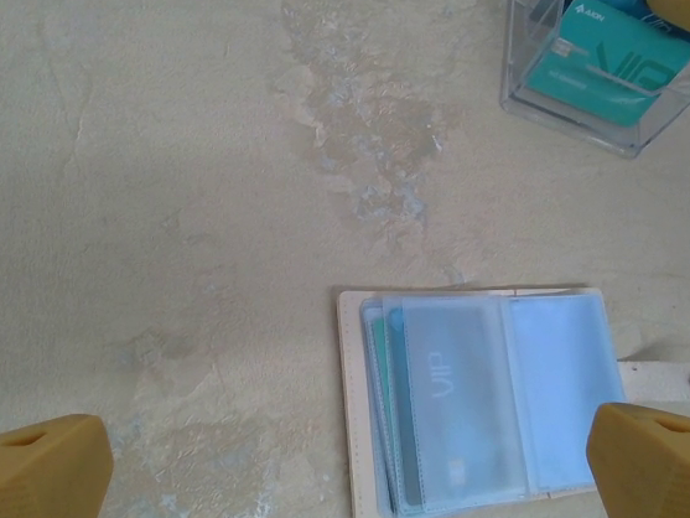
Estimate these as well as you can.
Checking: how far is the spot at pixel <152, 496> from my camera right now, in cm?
19.0 centimeters from the camera.
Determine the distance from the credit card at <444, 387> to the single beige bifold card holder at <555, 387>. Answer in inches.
About 2.6 inches apart.
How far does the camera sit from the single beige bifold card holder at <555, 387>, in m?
About 0.248 meters from the camera.
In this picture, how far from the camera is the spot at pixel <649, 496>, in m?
Somewhere near 0.077 meters.
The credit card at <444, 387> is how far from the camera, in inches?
Close to 9.0 inches.
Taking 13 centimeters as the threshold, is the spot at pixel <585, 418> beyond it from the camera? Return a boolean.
True
